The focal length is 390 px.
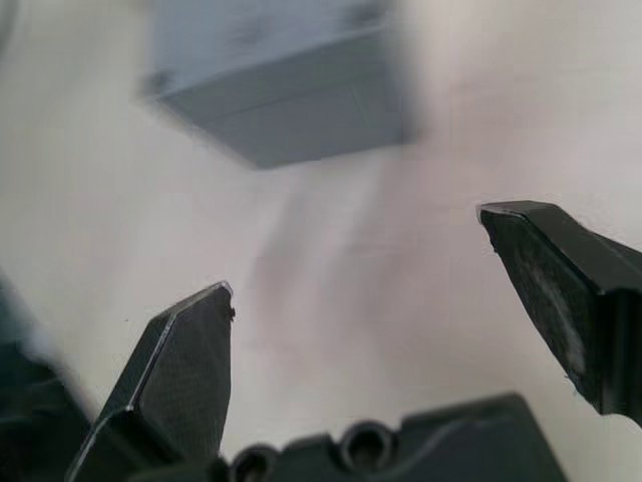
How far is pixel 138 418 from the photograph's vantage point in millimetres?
63

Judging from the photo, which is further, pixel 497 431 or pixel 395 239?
pixel 395 239

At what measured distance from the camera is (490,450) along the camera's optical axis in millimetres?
45

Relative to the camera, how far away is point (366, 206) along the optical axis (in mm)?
139

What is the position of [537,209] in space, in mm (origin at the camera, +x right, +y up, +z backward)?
(46, 6, -82)

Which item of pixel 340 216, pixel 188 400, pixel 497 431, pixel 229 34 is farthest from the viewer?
pixel 340 216

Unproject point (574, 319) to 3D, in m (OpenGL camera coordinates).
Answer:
(0.045, -0.014, -0.068)

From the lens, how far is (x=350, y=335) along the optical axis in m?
0.13

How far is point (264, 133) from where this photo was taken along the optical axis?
130mm

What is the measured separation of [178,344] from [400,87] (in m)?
0.09

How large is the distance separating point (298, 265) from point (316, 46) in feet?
0.24

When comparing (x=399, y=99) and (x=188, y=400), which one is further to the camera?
(x=399, y=99)

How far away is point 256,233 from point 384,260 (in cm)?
4.9

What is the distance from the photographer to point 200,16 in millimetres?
108

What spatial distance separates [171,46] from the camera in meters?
0.11

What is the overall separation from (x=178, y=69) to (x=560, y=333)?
0.11 m

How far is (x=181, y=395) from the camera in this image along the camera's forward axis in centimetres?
7.3

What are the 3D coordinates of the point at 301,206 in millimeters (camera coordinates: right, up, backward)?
(-7, 12, -146)

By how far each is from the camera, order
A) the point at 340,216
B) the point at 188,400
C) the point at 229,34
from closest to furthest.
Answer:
the point at 188,400 < the point at 229,34 < the point at 340,216

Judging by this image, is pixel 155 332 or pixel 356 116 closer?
pixel 155 332

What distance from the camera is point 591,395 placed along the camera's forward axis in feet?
0.22

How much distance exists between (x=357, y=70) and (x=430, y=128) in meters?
0.05
